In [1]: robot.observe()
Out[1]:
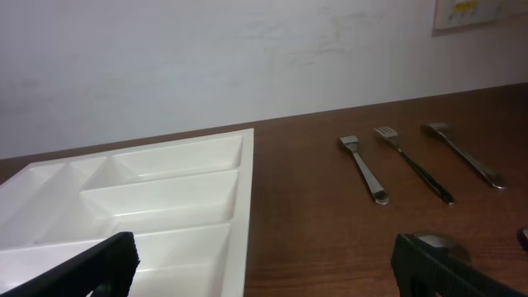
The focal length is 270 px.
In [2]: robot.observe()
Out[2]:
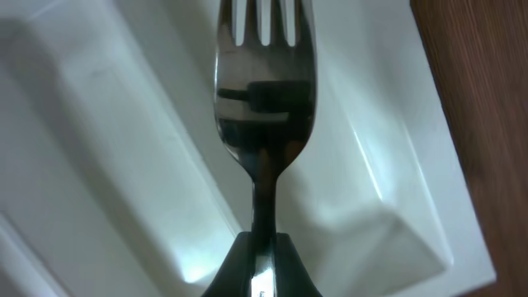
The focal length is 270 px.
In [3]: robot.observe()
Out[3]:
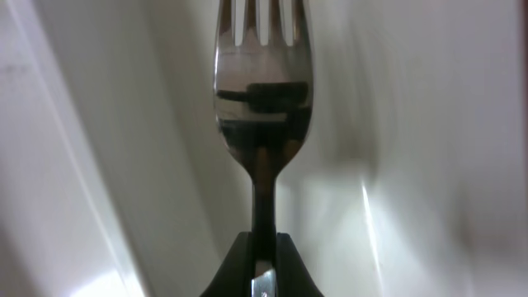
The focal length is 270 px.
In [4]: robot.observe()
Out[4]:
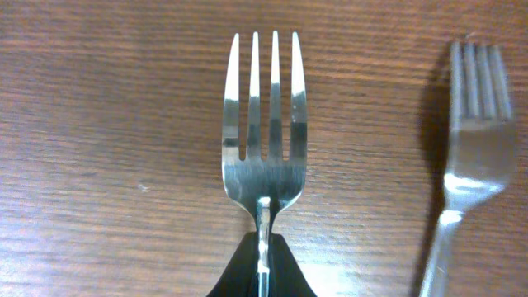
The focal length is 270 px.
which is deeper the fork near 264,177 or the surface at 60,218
the surface at 60,218
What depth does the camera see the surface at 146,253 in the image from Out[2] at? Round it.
8 inches, roughly.
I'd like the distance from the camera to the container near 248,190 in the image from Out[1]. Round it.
Maybe 11 inches.
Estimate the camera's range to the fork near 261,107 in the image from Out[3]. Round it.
3 inches from the camera.
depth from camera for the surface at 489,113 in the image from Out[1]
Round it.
19 inches from the camera.
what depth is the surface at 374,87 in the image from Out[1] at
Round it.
It's about 23 inches away.
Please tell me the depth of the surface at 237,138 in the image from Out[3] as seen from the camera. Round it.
4 inches.
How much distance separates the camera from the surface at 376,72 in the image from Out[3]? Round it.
Looks like 5 inches.
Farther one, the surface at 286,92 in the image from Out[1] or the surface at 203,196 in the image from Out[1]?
The surface at 286,92 in the image from Out[1].
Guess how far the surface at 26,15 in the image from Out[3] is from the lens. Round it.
It's about 4 inches away.
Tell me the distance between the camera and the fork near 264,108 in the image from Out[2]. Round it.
I'd say 3 inches.
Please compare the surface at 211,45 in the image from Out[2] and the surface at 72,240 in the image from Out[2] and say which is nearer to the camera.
The surface at 211,45 in the image from Out[2], I think.
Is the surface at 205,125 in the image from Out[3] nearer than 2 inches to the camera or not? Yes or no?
no
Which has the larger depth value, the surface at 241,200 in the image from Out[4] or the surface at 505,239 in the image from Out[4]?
Looks like the surface at 505,239 in the image from Out[4].
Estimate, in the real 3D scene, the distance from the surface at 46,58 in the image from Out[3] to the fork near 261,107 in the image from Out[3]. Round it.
My estimate is 4 inches.
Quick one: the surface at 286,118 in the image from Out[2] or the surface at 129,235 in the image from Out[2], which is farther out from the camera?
The surface at 129,235 in the image from Out[2] is the more distant one.
